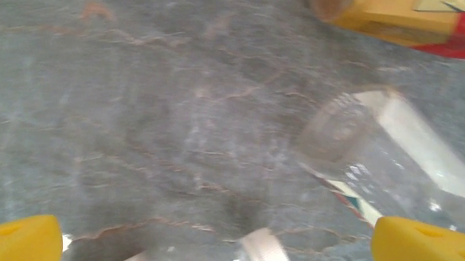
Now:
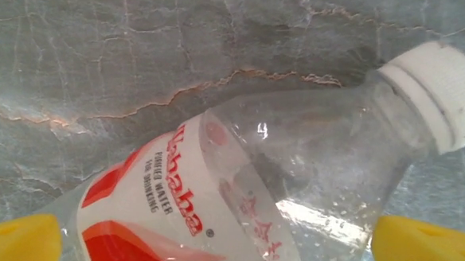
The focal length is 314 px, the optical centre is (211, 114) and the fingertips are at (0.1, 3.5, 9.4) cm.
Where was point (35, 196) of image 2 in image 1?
out of view
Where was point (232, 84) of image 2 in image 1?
[146, 227]
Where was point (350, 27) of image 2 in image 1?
[222, 197]
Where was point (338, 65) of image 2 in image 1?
[214, 219]
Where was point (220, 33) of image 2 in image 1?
[140, 193]
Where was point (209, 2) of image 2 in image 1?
[136, 172]
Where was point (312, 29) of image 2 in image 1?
[200, 196]
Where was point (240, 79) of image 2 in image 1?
[151, 223]
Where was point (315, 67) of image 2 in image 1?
[200, 219]
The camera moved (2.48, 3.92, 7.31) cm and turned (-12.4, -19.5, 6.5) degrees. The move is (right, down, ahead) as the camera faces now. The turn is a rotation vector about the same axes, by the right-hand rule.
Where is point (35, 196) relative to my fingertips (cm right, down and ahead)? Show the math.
Match in image 1: out of view, so can't triangulate
Depth ≈ 15.7 cm
Right of the camera = (x − centre x) × depth / focal length = (35 − 211) × 15.7 / 314 = -8.8 cm
Down from the camera = (y − centre y) × depth / focal length = (196 − 114) × 15.7 / 314 = 4.1 cm
Offset = (right, down, depth) − fingertips = (-8.8, 4.1, 15.7) − (0.1, 3.5, 9.4) = (-8.9, 0.6, 6.3) cm
Between the fingers? no
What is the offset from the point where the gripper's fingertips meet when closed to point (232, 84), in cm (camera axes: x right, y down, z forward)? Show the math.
Match in image 1: (146, 227)
Lens distortion: small
With the camera's turn undone = (146, 227) rotated by (12.4, 19.5, -6.5) degrees = (264, 154)
Parallax in y = 154 − 84 = 70 px
Pixels from centre = 154 − 114 = 40 px
Depth = (focal length × move down − pixels from centre × move ahead) / parallax = (314 × 3.92 − 40 × 7.31) / 70 = (1230.88 − 292.4) / 70 = 938.48 / 70 = 13.4 cm
Right of the camera = (x − centre x) × depth / focal length = (232 − 211) × 13.4 / 314 = 0.9 cm
Down from the camera = (y − centre y) × depth / focal length = (84 − 114) × 13.4 / 314 = -1.3 cm
Offset = (right, down, depth) − fingertips = (0.9, -1.3, 13.4) − (0.1, 3.5, 9.4) = (0.8, -4.8, 4.0) cm
Between the fingers? no
